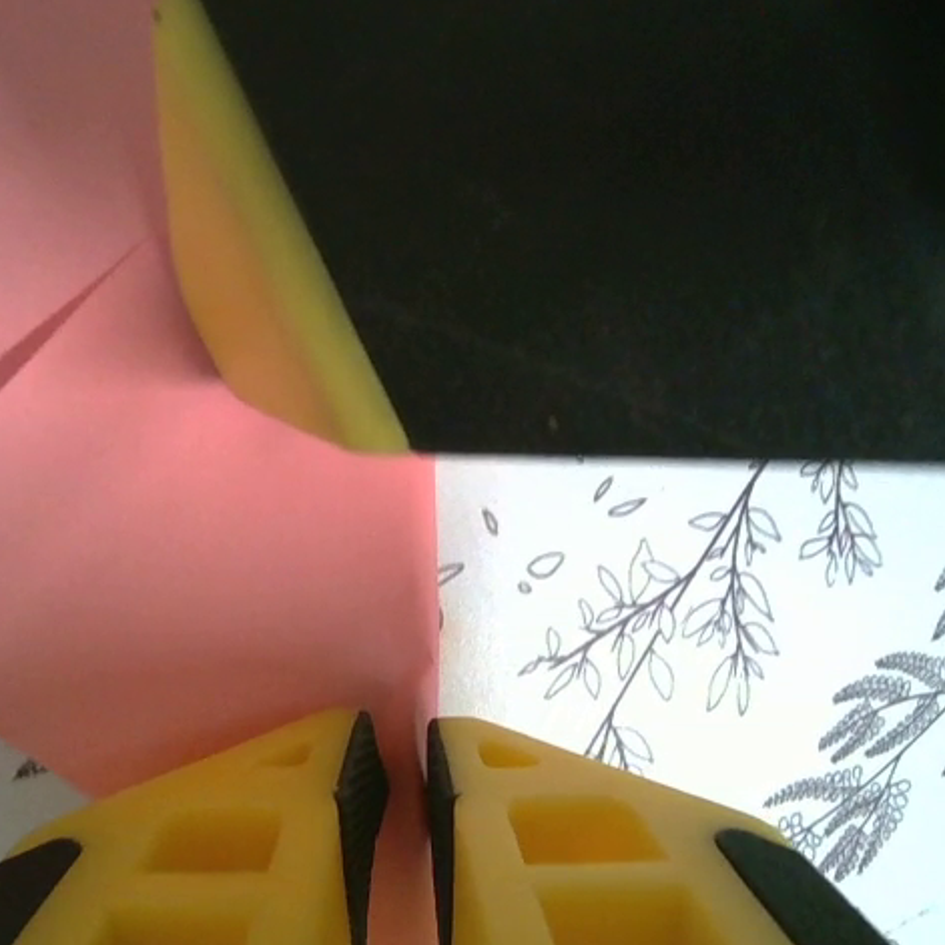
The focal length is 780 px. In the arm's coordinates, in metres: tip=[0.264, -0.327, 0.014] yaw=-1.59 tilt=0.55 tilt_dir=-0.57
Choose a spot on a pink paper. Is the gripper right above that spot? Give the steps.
Pink paper: at (131, 574)
Going straight down, the gripper lands at: (395, 750)
Error right in the image ≈ -0.030 m
Error up in the image ≈ 0.022 m
Image right, in the arm's axes = (cos(yaw), sin(yaw)) = (cos(-1.59), sin(-1.59)) = (-0.019, -1.000)
Image up, in the arm's axes = (-sin(yaw), cos(yaw)) = (1.000, -0.019)
Move = error right · image right + error up · image up = -0.030 · (-0.019, -1.000) + 0.022 · (1.000, -0.019) = (0.023, 0.030) m
Target = tip + move = (0.264, -0.327) + (0.023, 0.030) = (0.287, -0.297) m
Distance to move = √(0.023² + 0.030²) = 0.038 m
Lined up (within 0.02 m)? 0.038 ≥ 0.02, so no
